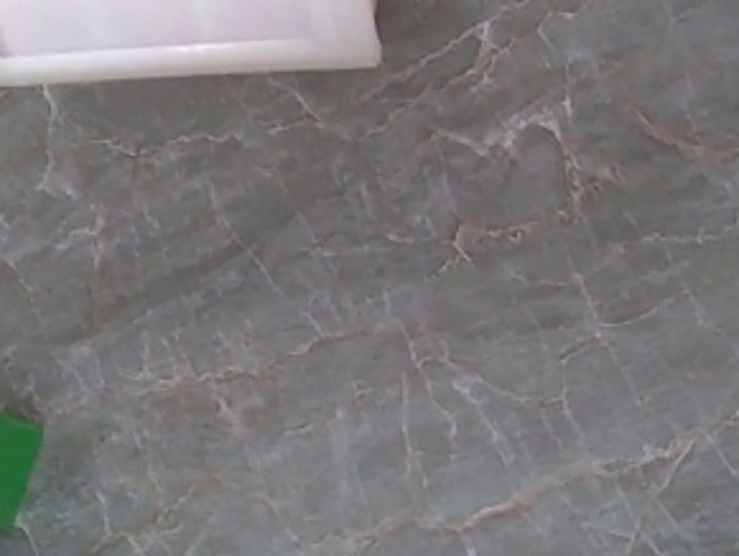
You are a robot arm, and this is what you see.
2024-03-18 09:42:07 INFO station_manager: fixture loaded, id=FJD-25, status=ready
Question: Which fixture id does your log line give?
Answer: FJD-25

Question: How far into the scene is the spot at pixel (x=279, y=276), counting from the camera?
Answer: about 27.2 cm

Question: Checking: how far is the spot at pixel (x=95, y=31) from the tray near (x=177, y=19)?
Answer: about 2.4 cm

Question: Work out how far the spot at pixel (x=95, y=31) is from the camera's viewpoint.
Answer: about 26.3 cm

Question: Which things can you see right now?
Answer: A veined grey surface, part of a white tray-like object and part of a flat green object.

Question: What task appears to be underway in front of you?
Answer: I can't tell what the task is, as no action is visible.

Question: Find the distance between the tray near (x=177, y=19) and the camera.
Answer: about 25.5 cm

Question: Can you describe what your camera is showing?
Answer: I see a grey, marble-look surface with pale and brownish veins, with part of a white object at the top left and a bit of something green at the left edge.

